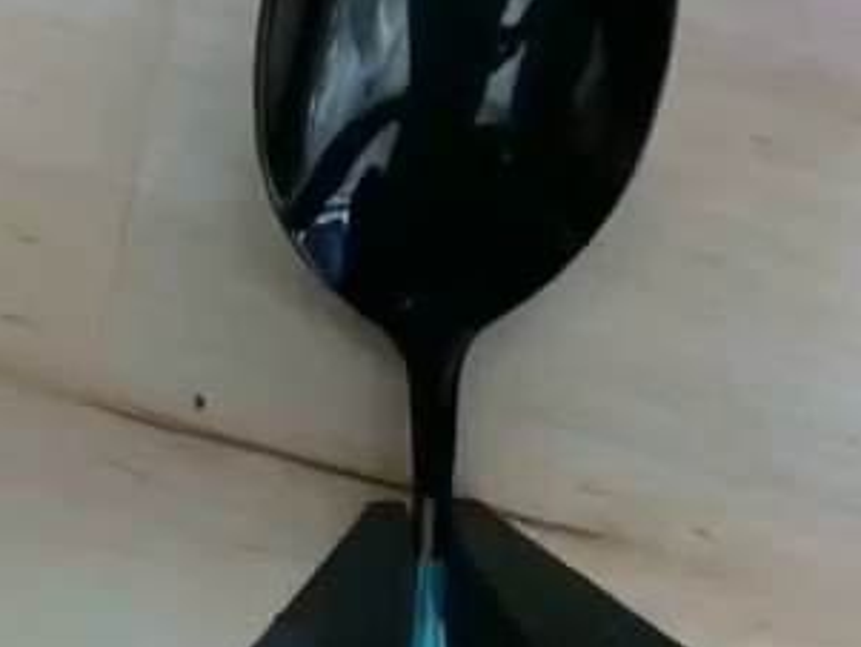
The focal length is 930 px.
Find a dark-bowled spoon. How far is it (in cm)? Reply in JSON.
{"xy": [467, 95], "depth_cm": 7.8}
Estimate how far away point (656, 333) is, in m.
0.097
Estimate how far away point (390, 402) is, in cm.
9.8
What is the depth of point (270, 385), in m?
0.098
